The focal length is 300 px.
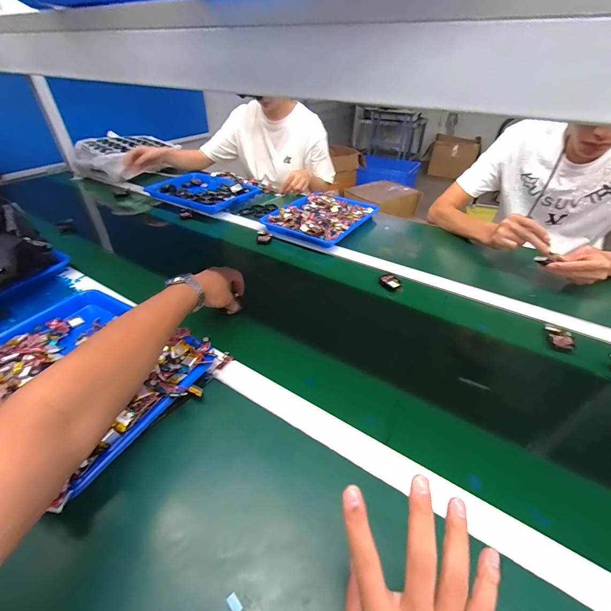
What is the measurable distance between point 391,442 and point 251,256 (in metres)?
0.865

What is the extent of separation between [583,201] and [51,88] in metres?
1.612

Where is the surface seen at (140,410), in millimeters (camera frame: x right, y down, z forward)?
(-205, 131, 379)

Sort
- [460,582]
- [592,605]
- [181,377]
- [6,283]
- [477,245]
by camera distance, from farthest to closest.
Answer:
[477,245]
[6,283]
[181,377]
[592,605]
[460,582]

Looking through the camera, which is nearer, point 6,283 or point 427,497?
point 427,497

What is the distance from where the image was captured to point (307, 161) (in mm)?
1175

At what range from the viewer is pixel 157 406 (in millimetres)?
390

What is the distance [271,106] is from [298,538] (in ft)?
3.948

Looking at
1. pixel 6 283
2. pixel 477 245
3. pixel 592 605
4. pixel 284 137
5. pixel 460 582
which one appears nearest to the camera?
pixel 460 582

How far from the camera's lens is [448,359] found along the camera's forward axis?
0.989 metres

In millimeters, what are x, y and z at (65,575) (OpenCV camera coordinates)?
(-227, 256, 288)

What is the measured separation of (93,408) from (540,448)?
0.942 meters

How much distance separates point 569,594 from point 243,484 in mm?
325

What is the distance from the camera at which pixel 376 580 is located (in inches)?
8.40

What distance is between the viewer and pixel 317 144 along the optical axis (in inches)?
44.58

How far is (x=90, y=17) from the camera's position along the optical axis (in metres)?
0.267

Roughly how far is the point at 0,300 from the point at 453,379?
115.4cm

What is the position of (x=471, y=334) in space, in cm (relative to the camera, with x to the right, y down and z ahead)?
(51.9, 9.0, 95.6)

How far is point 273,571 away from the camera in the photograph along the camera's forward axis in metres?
0.293

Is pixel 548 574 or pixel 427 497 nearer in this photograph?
pixel 427 497

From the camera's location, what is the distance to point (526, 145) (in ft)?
2.549

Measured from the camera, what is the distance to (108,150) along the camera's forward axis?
1158 millimetres
